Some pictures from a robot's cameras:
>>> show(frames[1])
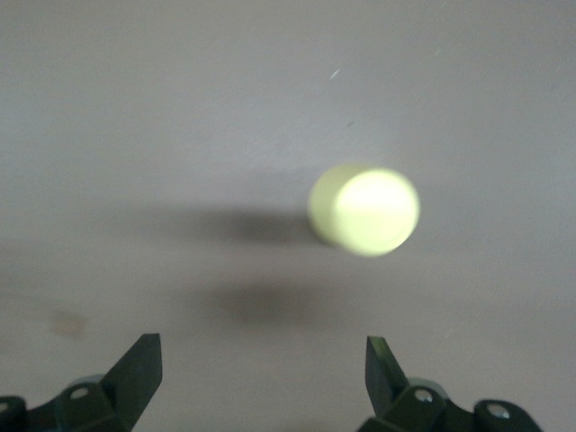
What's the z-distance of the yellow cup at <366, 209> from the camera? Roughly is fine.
roughly 9 in
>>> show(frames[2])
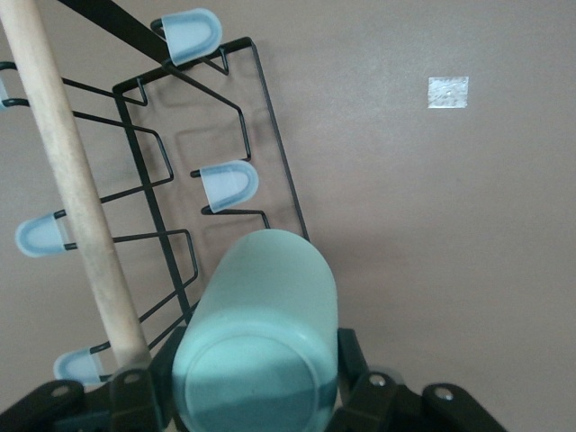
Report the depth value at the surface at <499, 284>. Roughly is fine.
roughly 11 in
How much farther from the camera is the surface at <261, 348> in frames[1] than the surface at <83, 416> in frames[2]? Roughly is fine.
9 in
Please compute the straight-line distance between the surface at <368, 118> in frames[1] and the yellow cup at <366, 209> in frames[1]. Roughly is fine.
roughly 4 in
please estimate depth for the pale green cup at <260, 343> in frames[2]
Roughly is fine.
roughly 5 in
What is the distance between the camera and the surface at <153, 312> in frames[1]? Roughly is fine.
roughly 12 in
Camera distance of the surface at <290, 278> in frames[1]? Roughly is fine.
roughly 12 in
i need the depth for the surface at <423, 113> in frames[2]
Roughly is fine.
roughly 11 in
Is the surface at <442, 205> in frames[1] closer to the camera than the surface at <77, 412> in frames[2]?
no
